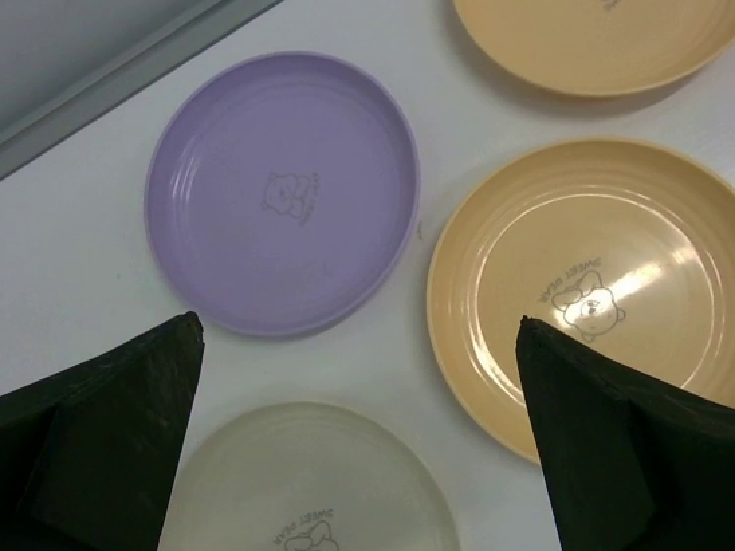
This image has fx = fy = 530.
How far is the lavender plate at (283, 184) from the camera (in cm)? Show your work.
Real span ≈ 20.0 cm
Edges: (217, 322), (347, 63)
Span in pixels = √((347 - 217)² + (322 - 63)²) = 290 px
Distance = focal length · real span / span in pixels = 530 · 20.0 / 290 = 36.6 cm
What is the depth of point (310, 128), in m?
0.38
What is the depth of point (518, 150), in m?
0.35
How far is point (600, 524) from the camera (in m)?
0.09
